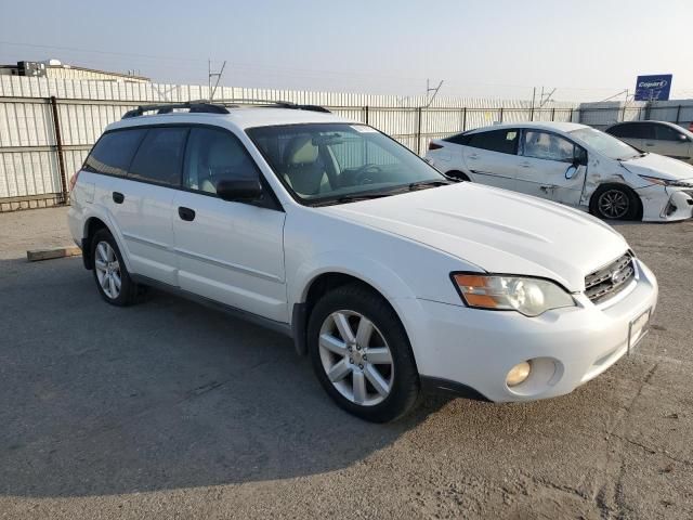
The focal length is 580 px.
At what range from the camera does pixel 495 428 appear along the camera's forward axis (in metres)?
3.16

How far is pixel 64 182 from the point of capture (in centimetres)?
1145

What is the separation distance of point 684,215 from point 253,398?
7617mm

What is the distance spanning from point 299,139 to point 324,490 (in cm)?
236

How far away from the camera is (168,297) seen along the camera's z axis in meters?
5.57

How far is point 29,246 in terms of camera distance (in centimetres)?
797

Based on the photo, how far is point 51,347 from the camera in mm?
4406

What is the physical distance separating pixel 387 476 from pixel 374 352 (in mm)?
632

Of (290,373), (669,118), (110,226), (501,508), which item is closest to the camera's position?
(501,508)

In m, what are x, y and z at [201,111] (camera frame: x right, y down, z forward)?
(-1.11, -1.15, 4.49)

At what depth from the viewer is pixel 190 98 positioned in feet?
43.7

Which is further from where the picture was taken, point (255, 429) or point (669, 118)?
point (669, 118)

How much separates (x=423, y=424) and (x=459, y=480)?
20.2 inches

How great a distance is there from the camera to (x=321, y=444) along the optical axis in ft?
10.00

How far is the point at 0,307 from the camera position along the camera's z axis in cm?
534

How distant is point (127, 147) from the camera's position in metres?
5.07

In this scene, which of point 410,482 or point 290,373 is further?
point 290,373

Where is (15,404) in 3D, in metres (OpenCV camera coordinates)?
(-2.00, 0.87, 3.52)

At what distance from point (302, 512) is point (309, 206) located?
1.71 m

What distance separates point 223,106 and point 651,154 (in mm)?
8100

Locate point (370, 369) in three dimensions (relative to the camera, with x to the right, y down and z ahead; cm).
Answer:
(13, 60, 316)

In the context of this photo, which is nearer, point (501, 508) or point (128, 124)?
point (501, 508)

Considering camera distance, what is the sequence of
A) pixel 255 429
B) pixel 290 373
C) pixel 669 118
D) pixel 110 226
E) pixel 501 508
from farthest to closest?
pixel 669 118, pixel 110 226, pixel 290 373, pixel 255 429, pixel 501 508
